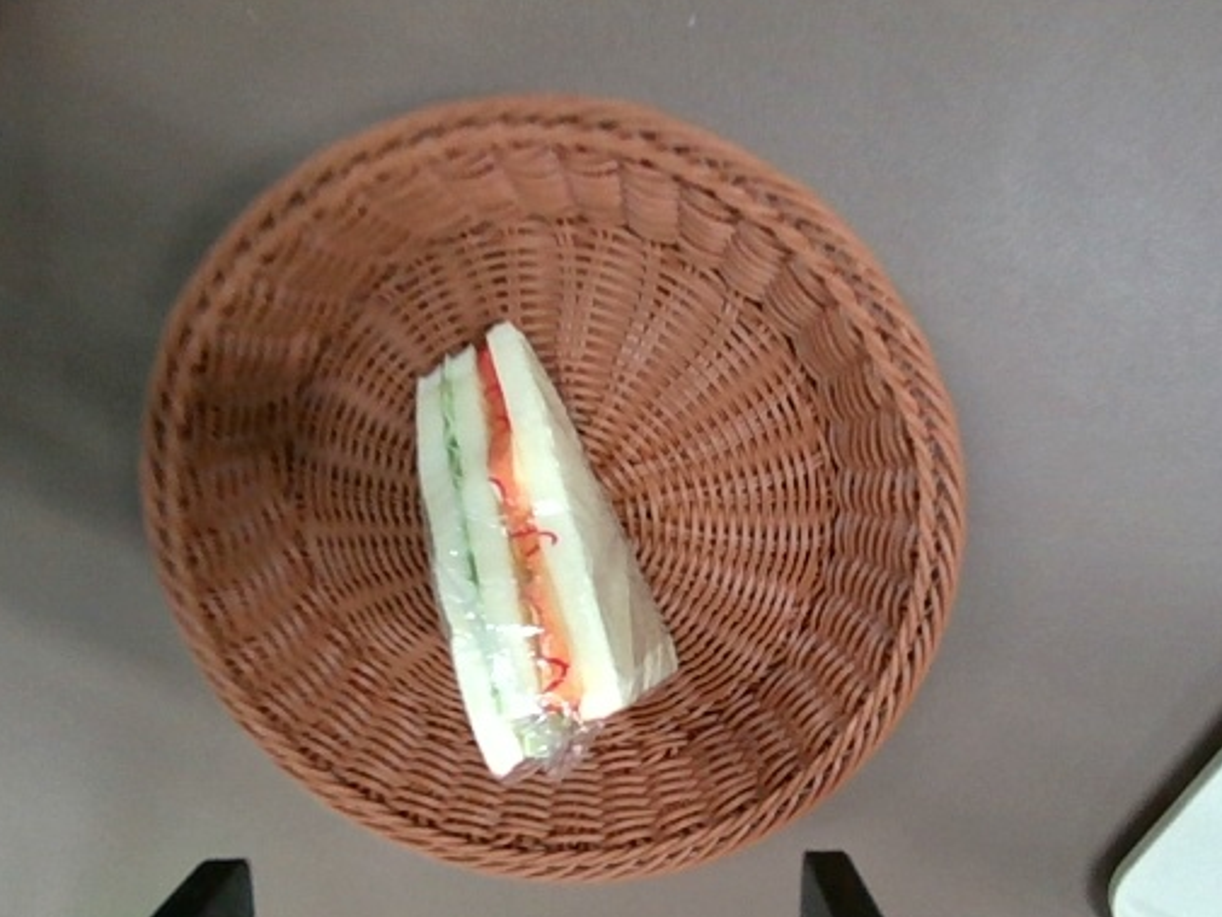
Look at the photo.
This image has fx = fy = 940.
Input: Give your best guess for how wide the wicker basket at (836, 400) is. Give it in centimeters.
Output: 28.6 cm
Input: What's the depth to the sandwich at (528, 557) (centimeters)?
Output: 29.3 cm
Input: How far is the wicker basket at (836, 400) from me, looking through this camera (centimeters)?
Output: 33.9 cm
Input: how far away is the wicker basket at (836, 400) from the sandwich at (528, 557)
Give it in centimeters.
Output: 12.8 cm
